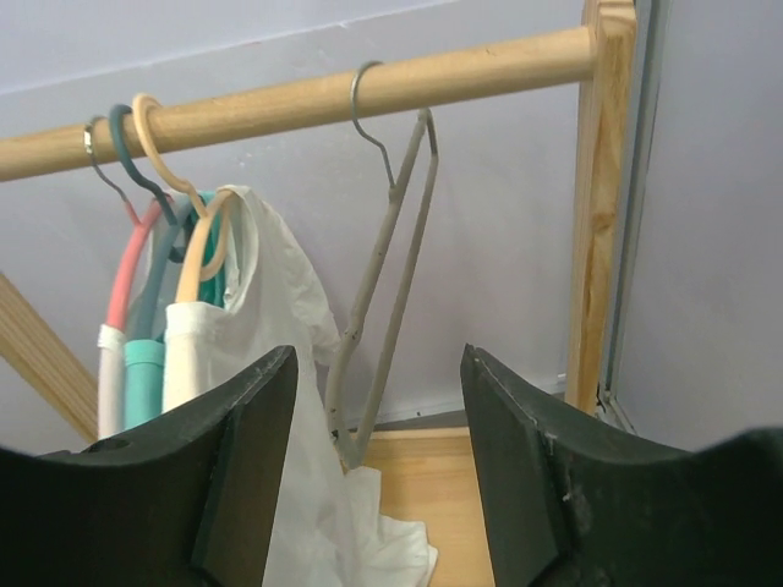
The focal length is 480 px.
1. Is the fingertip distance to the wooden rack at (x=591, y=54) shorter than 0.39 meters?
Yes
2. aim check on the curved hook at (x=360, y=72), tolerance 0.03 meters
Yes
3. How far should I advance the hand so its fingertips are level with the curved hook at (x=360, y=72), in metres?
Approximately 0.197 meters
